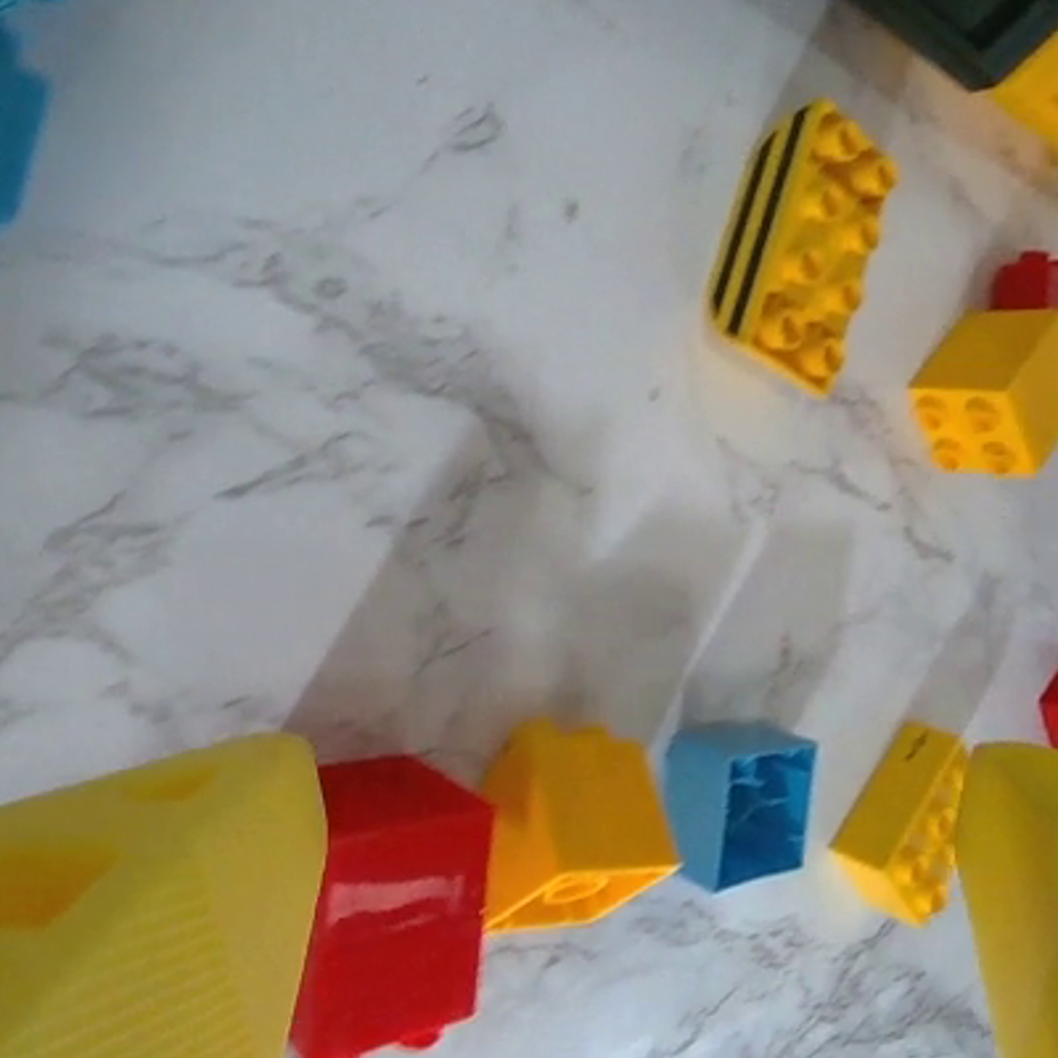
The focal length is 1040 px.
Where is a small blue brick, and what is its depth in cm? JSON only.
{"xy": [736, 778], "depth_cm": 24.7}
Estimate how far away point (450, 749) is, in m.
0.21
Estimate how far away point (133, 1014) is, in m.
0.06
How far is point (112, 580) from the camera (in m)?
0.17
